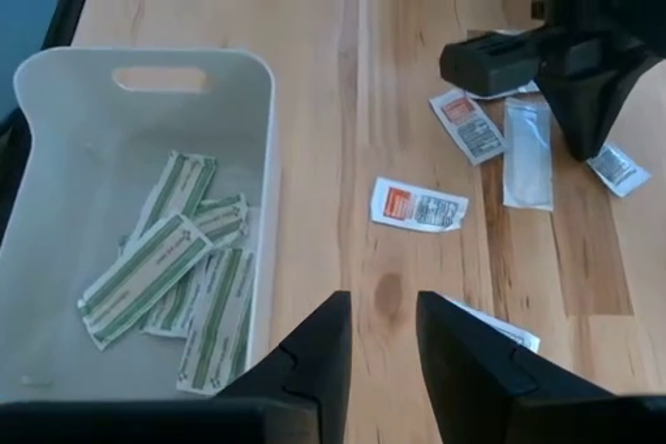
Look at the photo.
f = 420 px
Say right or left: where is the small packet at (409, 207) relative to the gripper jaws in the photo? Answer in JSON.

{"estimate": "right"}

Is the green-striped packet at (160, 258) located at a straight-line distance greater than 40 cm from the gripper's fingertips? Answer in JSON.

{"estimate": false}

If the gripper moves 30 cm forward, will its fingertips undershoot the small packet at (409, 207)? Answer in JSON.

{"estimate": false}

